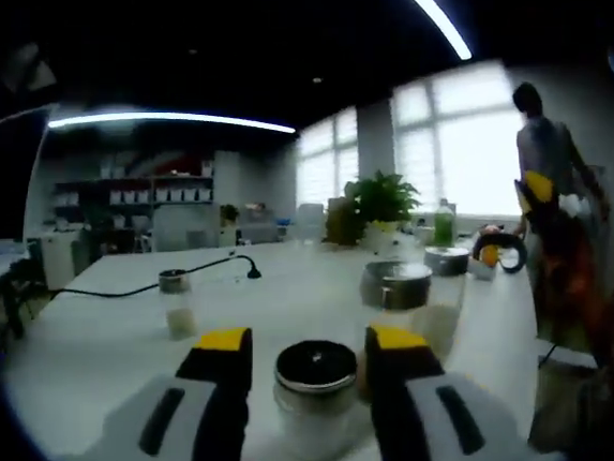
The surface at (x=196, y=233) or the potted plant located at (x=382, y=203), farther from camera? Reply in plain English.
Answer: I'd go with the surface at (x=196, y=233).
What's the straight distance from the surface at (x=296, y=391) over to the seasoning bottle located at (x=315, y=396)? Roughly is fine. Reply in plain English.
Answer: My estimate is 1 cm.
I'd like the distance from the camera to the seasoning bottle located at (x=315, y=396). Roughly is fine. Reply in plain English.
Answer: The seasoning bottle located at (x=315, y=396) sits about 9 cm away.
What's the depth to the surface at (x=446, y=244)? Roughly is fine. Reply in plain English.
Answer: It's about 59 cm away.
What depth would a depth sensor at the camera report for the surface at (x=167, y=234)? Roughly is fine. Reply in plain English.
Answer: That's 128 cm.
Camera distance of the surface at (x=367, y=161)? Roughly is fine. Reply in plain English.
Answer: Around 306 cm.
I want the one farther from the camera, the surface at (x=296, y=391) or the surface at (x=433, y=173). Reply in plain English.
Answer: It's the surface at (x=433, y=173).
